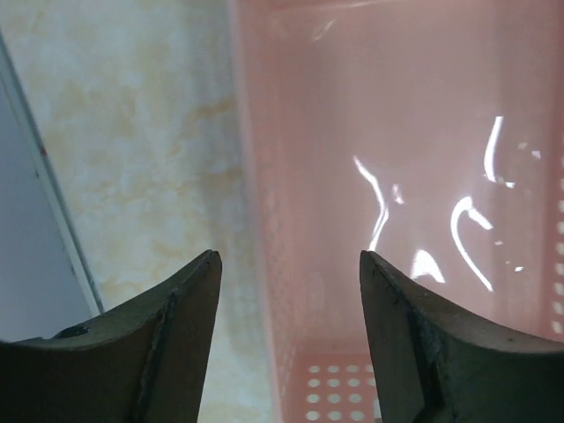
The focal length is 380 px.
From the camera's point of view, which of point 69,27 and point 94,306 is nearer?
point 69,27

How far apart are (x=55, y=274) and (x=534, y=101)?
40.4cm

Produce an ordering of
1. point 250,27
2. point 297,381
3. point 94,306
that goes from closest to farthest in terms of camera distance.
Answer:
point 250,27 < point 297,381 < point 94,306

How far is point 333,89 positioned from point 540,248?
0.641 feet

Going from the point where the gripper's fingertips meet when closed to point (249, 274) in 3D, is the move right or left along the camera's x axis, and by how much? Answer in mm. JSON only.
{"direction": "left", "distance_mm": 29}

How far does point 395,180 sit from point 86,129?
243 millimetres

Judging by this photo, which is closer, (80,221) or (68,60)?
(68,60)

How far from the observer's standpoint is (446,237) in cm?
28.6

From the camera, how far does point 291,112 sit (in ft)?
0.919

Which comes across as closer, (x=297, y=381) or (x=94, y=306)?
(x=297, y=381)

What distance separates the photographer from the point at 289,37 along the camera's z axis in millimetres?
269

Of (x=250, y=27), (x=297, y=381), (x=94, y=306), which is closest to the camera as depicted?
(x=250, y=27)

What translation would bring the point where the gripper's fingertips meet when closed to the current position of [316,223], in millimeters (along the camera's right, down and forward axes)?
(24, -10, 146)

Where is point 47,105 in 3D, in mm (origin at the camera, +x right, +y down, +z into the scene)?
(-186, -84, 302)

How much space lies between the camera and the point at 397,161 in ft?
0.912

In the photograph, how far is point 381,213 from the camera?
28.8 centimetres

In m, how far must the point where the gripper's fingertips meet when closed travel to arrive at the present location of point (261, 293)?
0.170

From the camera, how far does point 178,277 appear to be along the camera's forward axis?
115mm

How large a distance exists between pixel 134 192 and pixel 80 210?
2.03 inches

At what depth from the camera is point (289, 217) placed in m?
0.298

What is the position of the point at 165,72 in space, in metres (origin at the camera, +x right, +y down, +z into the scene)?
(-0.087, -0.104, 0.285)

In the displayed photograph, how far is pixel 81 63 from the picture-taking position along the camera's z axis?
29.2 centimetres

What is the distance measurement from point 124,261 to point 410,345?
11.35 inches

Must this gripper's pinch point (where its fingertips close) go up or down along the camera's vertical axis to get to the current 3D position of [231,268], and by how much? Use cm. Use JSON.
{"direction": "down", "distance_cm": 2.7}

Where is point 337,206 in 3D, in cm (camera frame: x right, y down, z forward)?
(4.2, -0.4, 29.1)

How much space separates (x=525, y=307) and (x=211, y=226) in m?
0.255

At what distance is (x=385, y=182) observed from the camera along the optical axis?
28.3 centimetres
